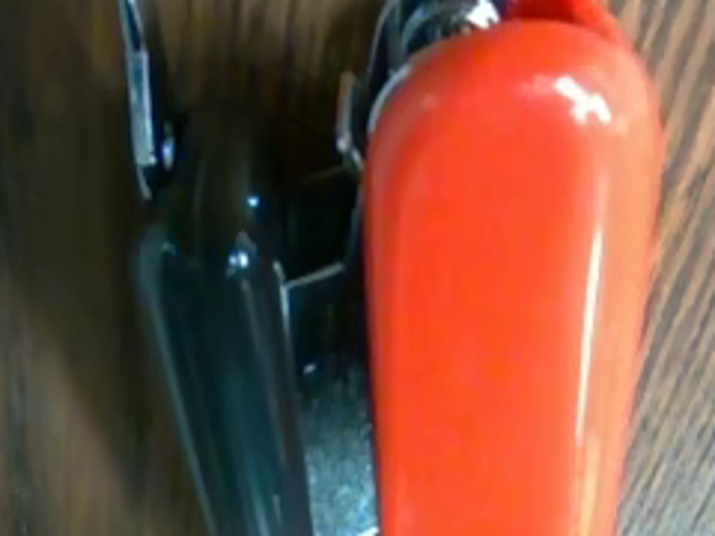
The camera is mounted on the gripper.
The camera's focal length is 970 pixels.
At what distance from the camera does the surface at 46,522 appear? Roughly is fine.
The depth is 10 cm.
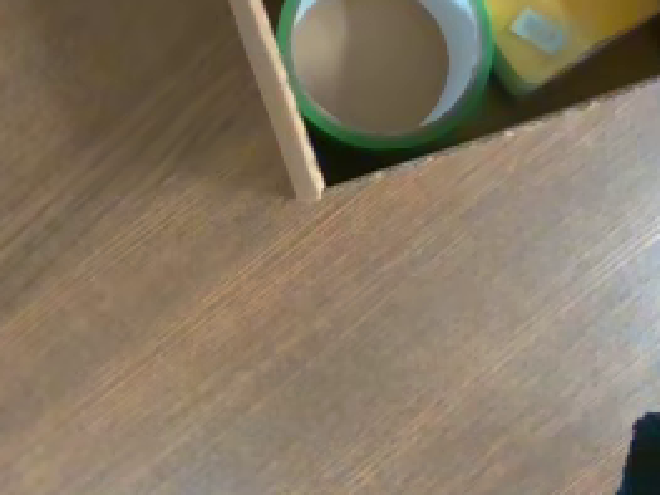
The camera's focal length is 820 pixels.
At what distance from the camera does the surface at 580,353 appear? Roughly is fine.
The depth is 40 cm.
